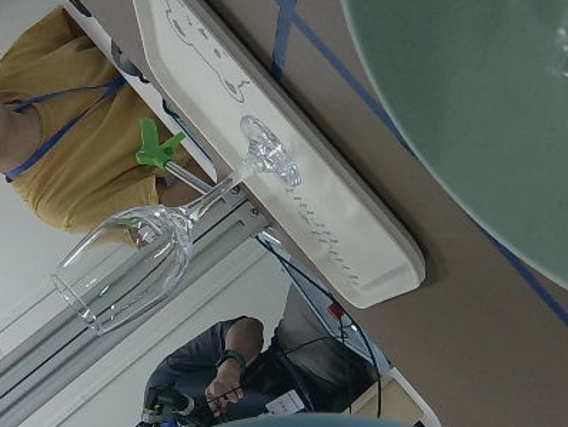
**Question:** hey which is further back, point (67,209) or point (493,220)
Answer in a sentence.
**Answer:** Comparing how far point (67,209) and point (493,220) are from the camera, the farther is point (67,209).

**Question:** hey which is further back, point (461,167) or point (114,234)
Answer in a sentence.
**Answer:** Comparing how far point (461,167) and point (114,234) are from the camera, the farther is point (114,234).

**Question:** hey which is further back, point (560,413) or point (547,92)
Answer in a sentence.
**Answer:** Comparing how far point (560,413) and point (547,92) are from the camera, the farther is point (560,413).

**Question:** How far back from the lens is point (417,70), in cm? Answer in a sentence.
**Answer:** Point (417,70) is at a depth of 20 cm.

